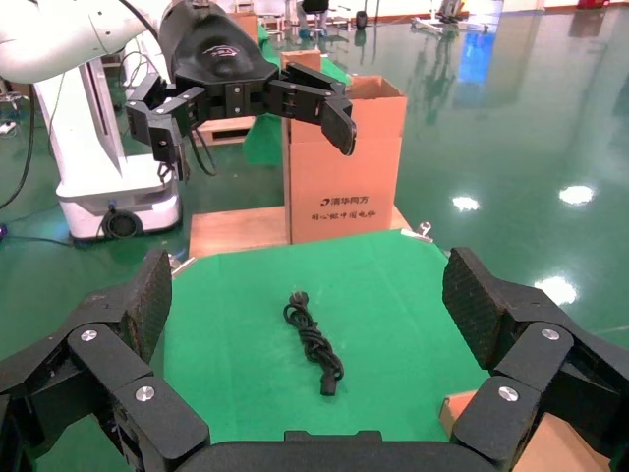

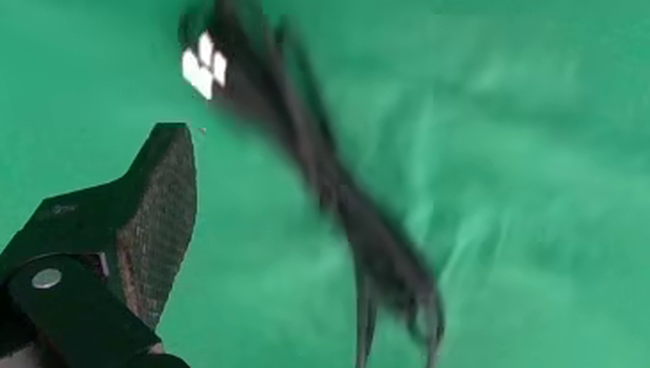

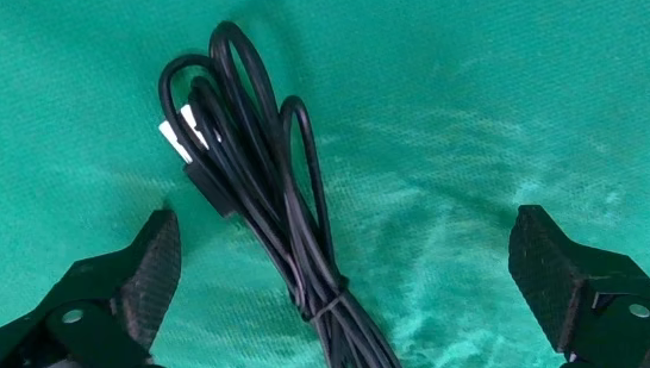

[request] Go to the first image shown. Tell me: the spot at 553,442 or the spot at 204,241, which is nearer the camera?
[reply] The spot at 553,442, I think.
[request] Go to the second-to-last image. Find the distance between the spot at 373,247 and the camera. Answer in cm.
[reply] It's 26.0 cm away.
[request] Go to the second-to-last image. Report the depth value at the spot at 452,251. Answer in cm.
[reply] Its depth is about 26.3 cm.
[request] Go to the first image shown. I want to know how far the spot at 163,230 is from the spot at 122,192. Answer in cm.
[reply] That's roughly 32.8 cm.
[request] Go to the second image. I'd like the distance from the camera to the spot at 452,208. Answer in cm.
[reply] I'd estimate 25.7 cm.
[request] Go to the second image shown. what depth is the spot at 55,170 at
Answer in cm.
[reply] The camera is 24.4 cm from the spot at 55,170.
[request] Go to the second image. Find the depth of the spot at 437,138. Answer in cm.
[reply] The camera is 24.7 cm from the spot at 437,138.
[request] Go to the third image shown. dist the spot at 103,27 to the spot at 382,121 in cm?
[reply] Somewhere around 7.6 cm.
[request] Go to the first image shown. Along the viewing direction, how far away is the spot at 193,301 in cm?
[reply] Approximately 82.1 cm.
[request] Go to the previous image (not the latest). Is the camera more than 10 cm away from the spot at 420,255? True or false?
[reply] True.
